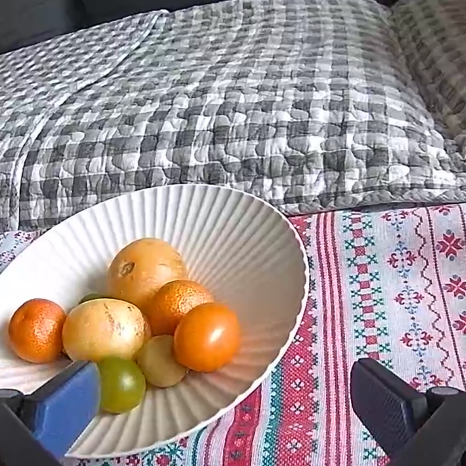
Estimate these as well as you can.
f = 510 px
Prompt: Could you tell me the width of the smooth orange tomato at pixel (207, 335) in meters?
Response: 0.03 meters.

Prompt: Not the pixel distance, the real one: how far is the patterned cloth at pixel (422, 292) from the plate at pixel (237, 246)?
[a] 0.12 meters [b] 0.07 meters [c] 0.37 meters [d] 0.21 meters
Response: a

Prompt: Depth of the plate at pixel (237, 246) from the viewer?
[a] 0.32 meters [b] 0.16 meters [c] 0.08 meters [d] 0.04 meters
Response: a

